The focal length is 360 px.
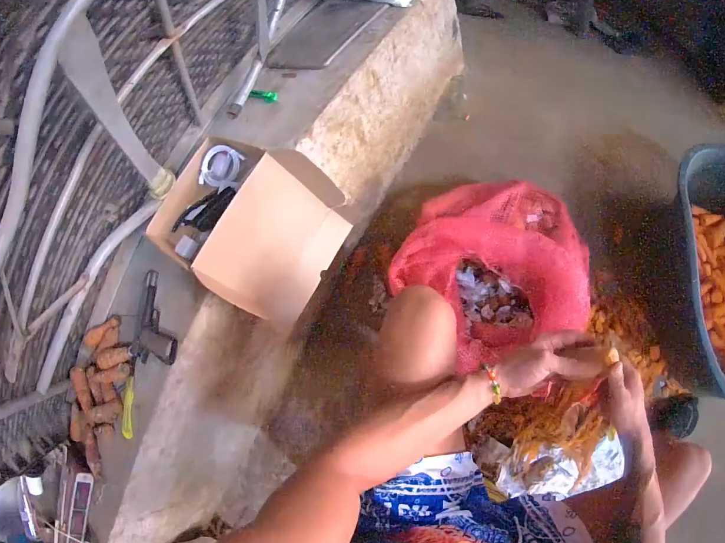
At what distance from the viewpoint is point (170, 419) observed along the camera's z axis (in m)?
0.67

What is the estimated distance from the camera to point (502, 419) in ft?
2.42

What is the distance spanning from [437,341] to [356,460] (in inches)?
7.82

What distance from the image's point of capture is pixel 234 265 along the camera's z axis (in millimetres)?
620

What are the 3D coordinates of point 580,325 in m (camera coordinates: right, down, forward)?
(0.439, 0.096, 0.626)

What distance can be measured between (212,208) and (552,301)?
28.71 inches

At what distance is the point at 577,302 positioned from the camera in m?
0.62

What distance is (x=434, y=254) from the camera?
0.73m

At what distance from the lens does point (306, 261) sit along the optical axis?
28.90 inches

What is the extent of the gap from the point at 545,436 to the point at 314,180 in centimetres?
75.4

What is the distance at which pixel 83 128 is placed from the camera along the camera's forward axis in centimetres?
39.7

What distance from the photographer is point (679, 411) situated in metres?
0.66

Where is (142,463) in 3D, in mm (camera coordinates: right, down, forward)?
(-490, 406, 600)

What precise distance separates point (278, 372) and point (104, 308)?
490mm

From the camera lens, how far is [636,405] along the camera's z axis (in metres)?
0.34

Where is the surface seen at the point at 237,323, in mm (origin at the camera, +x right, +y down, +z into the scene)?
(-272, 110, 750)
